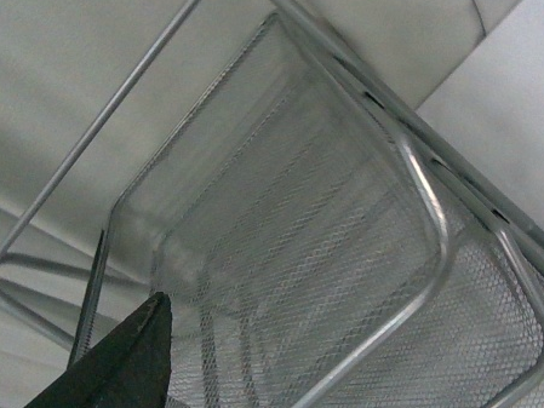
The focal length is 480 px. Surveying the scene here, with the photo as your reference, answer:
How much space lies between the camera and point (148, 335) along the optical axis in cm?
9.0

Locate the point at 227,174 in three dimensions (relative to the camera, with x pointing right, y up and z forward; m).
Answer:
(-0.045, 0.030, 0.500)

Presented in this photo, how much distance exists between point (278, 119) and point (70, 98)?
0.617ft

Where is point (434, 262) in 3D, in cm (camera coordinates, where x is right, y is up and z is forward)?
(5.9, -2.1, 17.3)

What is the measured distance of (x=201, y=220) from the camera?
521 millimetres

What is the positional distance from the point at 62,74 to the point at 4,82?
4.7 cm

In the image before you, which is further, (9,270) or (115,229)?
(115,229)

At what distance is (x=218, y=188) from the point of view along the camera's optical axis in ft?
1.66

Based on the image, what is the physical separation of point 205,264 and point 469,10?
368 millimetres

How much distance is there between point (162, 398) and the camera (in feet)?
0.32

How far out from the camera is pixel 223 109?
1.523 ft

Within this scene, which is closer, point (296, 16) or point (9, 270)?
point (296, 16)

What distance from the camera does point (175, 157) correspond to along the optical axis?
48.1 cm

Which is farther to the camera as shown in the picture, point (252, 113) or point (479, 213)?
point (252, 113)

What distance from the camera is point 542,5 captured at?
44.2 cm

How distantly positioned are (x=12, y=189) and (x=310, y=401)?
1.220 feet

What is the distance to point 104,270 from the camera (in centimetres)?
47.5
